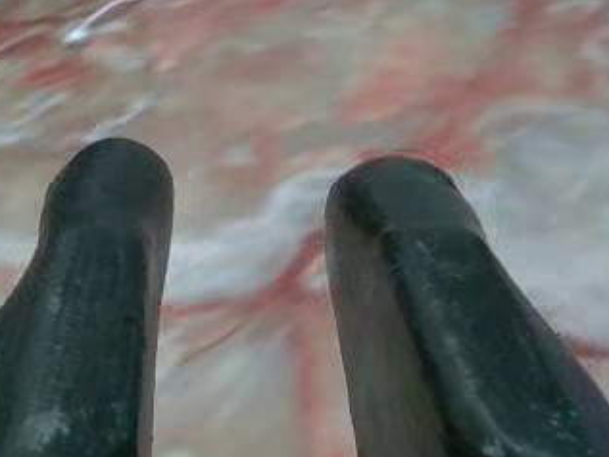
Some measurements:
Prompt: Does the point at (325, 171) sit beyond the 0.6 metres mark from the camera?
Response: No

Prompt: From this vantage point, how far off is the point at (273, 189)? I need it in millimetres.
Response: 378 millimetres

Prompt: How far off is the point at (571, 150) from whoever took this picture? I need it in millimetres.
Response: 384 millimetres

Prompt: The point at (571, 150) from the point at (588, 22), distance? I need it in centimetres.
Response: 16.4 centimetres

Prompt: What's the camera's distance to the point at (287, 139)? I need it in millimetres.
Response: 419 millimetres

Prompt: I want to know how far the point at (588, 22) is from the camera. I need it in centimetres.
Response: 50.8 centimetres

